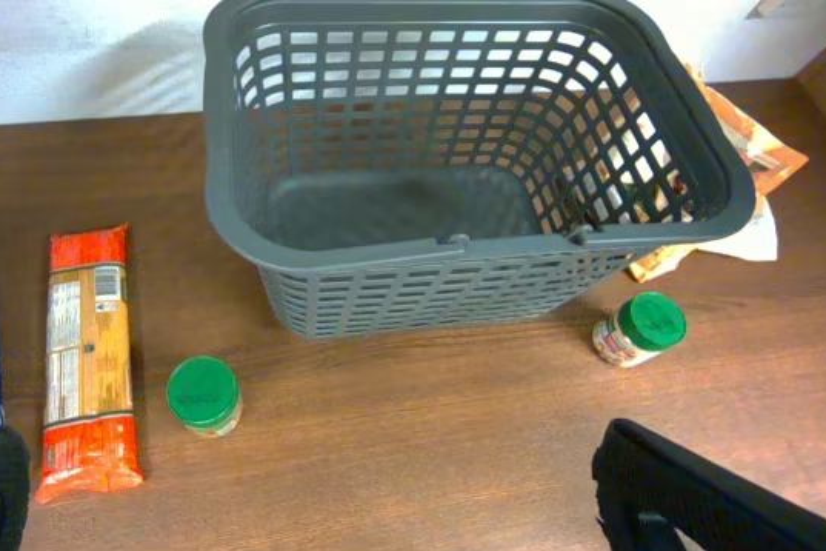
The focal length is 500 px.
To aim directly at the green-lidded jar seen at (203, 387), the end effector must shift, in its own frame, down.
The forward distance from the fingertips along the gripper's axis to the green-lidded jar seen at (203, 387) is 31.3 centimetres.
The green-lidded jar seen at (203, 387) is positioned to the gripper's left.
